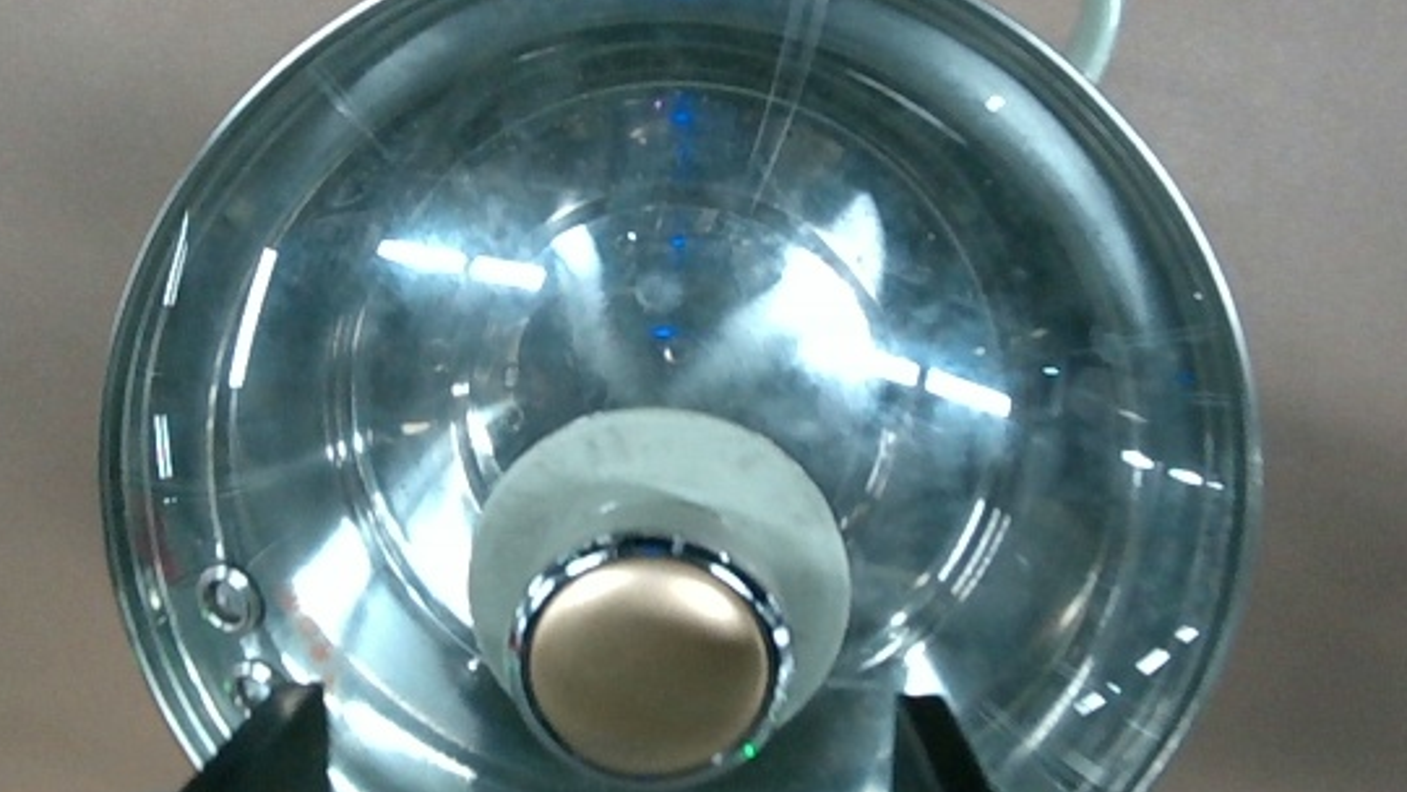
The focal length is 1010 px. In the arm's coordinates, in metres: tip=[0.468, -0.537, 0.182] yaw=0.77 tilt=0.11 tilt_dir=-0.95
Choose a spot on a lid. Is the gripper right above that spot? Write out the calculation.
Lid: pixel (1012, 324)
Going straight down, the gripper lands at: (611, 749)
Offset right in the image ≈ 0.087 m
Offset up in the image ≈ 0.056 m
Image right, in the arm's axes = (cos(yaw), sin(yaw)) = (cos(0.77), sin(0.77)) = (0.718, 0.696)
Image up, in the arm's axes = (-sin(yaw), cos(yaw)) = (-0.696, 0.718)
Move = offset right · image right + offset up · image up = 0.087 · (0.718, 0.696) + 0.056 · (-0.696, 0.718) = (0.023, 0.101) m
Target = tip + move = (0.468, -0.537) + (0.023, 0.101) = (0.491, -0.436) m
Distance to move = √(0.023² + 0.101²) = 0.104 m
Lined up (within 0.02 m)? 0.104 ≥ 0.02, so no
